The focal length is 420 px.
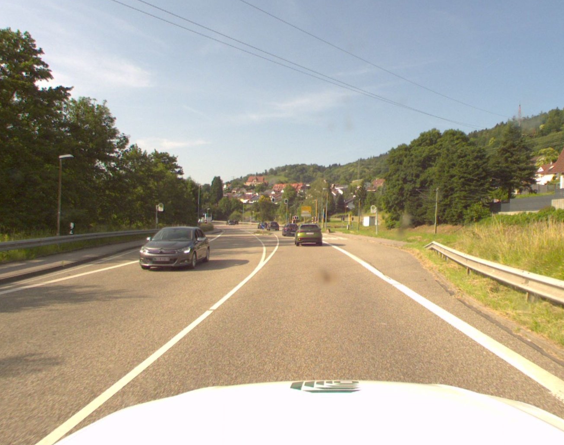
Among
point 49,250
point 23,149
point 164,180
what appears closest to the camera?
point 49,250

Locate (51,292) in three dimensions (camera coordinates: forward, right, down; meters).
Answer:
(10.06, -5.18, 1.57)

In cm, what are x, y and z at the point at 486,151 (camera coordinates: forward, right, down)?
(6318, 3235, -1101)

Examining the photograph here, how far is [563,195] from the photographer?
149 ft

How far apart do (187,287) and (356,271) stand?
17.6 feet

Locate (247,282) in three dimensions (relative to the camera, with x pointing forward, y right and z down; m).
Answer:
(11.18, -0.83, 1.56)

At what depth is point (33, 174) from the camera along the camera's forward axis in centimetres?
2407

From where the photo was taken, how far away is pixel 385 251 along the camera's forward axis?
71.5ft

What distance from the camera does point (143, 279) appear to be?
1223 cm

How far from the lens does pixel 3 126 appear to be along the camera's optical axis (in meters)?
25.5

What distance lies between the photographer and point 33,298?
9224mm

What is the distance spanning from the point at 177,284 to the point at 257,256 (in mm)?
8554

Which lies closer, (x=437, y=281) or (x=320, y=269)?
(x=437, y=281)

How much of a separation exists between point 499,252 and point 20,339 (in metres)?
12.7

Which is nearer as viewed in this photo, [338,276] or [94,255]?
[338,276]

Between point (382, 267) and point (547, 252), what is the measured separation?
5.06 m

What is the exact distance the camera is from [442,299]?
8.11 meters

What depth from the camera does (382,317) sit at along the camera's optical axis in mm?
6598

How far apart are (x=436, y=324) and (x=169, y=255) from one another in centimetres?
1092

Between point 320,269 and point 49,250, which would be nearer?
point 320,269

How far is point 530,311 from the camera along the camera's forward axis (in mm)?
5768

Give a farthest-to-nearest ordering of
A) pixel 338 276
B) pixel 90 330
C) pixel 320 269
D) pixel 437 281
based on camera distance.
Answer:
pixel 320 269
pixel 338 276
pixel 437 281
pixel 90 330

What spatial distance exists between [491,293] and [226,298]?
207 inches
